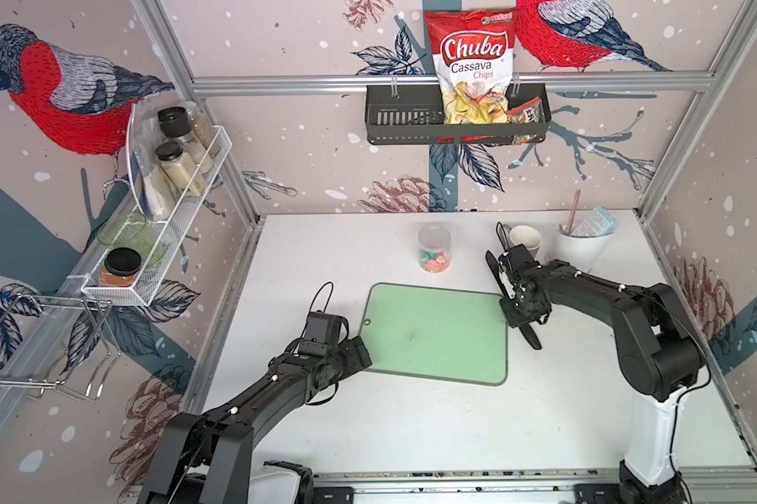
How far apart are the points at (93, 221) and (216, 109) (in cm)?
41.6
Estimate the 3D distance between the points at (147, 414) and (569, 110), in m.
1.17
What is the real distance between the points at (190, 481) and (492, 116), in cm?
79.3
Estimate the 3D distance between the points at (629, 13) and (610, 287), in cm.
62.8
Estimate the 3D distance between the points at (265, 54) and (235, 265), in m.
0.58
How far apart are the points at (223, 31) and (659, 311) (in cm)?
97.7
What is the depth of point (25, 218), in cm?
60.2
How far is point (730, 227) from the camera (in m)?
0.93
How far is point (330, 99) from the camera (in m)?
1.01
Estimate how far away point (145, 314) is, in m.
0.83
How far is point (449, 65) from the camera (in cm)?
81.8
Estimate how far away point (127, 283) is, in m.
0.62
